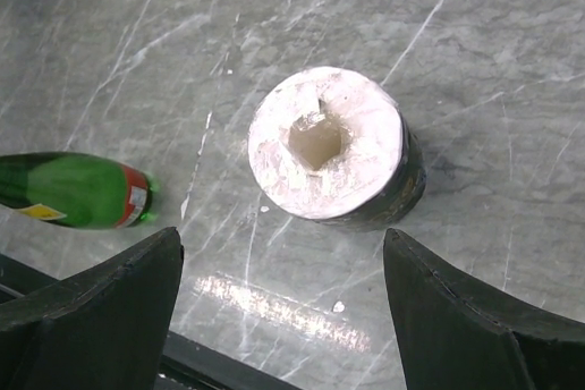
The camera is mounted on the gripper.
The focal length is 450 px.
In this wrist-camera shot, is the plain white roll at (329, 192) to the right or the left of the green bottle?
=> Right
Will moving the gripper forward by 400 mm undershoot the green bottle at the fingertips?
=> No
